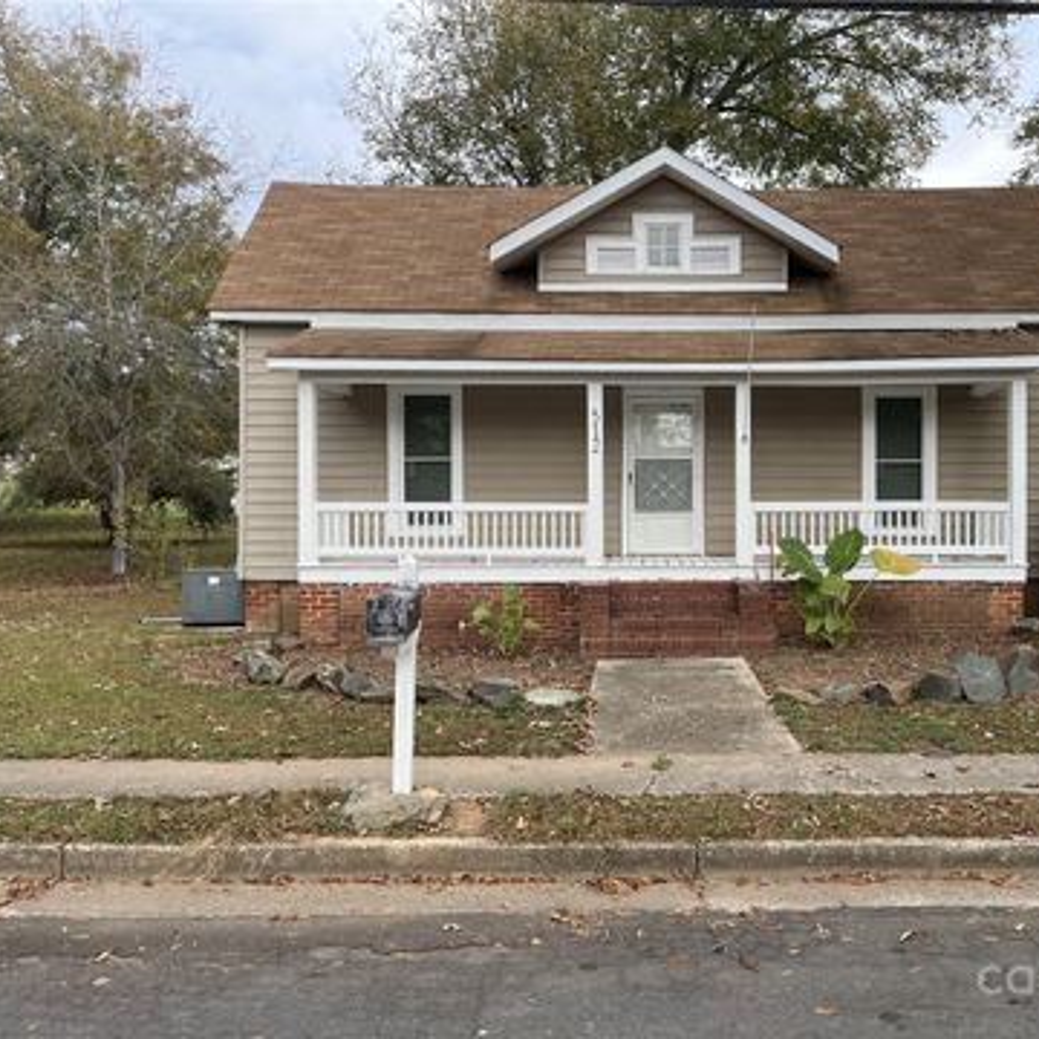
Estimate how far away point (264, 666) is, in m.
9.820
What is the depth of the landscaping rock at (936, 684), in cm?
889.8
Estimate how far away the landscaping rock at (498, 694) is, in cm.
868.0
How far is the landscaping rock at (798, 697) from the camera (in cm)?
899.2
